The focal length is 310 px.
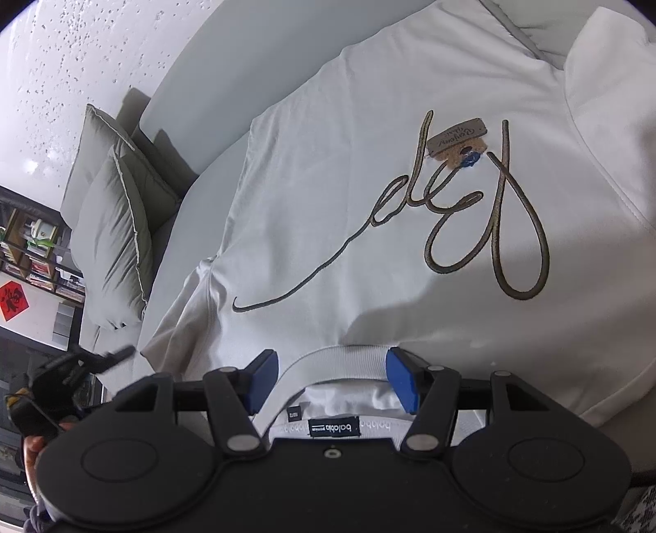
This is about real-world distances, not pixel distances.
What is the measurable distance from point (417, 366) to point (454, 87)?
0.816 feet

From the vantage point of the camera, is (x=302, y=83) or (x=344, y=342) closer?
(x=344, y=342)

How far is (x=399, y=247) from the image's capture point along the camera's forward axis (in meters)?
0.194

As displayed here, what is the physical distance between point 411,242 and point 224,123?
1.958 feet

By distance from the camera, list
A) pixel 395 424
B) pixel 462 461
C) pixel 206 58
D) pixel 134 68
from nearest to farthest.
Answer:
pixel 462 461
pixel 395 424
pixel 206 58
pixel 134 68

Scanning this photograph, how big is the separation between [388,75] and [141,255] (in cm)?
68.8

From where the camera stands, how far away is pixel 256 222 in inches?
14.04

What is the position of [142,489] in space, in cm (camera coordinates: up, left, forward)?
(-3.7, 3.5, 3.9)

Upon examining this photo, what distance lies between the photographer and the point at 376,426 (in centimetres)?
13.3

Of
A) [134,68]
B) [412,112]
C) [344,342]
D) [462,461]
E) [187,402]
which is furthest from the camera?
[134,68]

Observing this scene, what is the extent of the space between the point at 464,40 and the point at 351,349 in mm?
333

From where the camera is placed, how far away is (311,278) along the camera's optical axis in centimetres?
24.2

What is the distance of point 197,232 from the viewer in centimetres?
52.2

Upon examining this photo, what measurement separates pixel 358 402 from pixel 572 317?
0.360ft

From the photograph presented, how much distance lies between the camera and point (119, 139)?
24.81 inches

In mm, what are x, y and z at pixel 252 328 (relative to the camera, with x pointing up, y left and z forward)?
(-37, 74, 267)

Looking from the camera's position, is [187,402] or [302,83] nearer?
[187,402]

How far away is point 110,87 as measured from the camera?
23.68 inches

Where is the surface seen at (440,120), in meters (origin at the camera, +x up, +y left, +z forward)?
(0.136, -0.086, 0.217)

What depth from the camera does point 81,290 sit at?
1.710 meters

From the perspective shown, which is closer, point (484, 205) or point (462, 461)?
point (462, 461)

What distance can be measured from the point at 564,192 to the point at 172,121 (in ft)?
2.651

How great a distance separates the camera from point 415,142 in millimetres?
228
